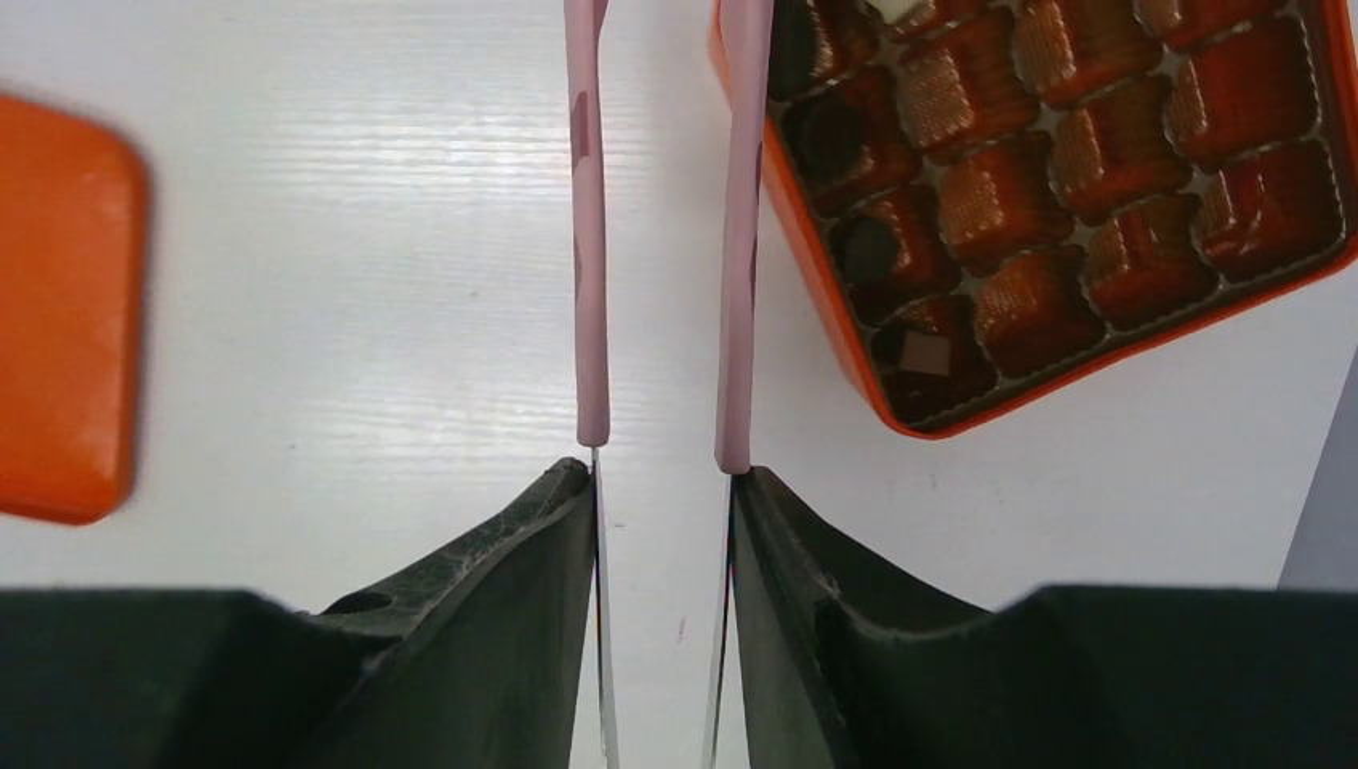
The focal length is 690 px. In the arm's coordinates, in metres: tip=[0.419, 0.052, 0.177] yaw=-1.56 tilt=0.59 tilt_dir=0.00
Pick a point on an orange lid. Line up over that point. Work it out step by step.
Orange lid: pixel (72, 175)
Spot straight below the gripper: (666, 320)
Offset right in the picture ≈ -0.245 m
Offset up in the picture ≈ 0.061 m
Picture right, in the arm's axes = (cos(yaw), sin(yaw)) = (cos(-1.56), sin(-1.56)) = (0.011, -1.000)
Picture up, in the arm's axes = (-sin(yaw), cos(yaw)) = (1.000, 0.011)
Move = offset right × picture right + offset up × picture up = -0.245 × (0.011, -1.000) + 0.061 × (1.000, 0.011) = (0.058, 0.246) m
Target = tip + move = (0.419, 0.052) + (0.058, 0.246) = (0.477, 0.298) m
Distance to move = √(0.058² + 0.246²) = 0.253 m
Lined up before the move (within 0.02 m)? 0.253 ≥ 0.02, so no
